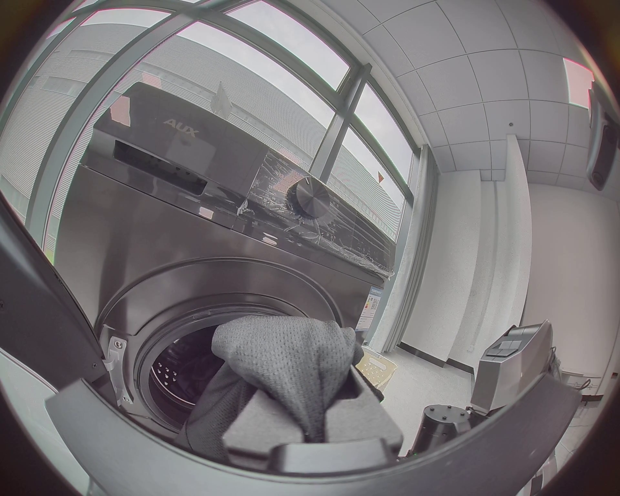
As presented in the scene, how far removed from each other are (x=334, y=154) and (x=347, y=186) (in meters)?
0.332

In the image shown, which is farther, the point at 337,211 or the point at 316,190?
the point at 337,211

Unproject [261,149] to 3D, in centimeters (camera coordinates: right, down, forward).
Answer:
(-6.3, -12.5, 19.3)

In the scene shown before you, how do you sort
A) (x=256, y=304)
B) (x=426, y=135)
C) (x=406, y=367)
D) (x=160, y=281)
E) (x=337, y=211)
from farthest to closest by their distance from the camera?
1. (x=426, y=135)
2. (x=406, y=367)
3. (x=337, y=211)
4. (x=256, y=304)
5. (x=160, y=281)

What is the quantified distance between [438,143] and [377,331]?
266.0cm

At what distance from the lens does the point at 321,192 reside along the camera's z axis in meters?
0.235

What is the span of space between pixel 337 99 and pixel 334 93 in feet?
0.181

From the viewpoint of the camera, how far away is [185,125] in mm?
133

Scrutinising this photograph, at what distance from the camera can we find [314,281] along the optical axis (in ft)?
0.870

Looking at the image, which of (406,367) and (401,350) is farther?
(401,350)

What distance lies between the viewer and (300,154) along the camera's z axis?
42.82 inches

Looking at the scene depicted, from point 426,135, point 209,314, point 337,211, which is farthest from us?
point 426,135

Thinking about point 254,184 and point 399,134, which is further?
point 399,134

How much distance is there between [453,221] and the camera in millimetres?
1941

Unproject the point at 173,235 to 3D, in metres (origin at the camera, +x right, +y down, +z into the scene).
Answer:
(-0.146, -0.013, 0.150)

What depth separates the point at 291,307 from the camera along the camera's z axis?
0.256m

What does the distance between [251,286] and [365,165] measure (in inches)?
63.77

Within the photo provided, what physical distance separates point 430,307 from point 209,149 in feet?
8.481

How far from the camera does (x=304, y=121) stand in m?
1.062

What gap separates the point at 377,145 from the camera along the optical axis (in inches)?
58.02

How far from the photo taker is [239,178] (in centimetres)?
17.5

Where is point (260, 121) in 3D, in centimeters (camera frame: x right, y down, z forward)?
(-31.3, -78.9, 87.8)

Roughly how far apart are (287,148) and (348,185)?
592mm
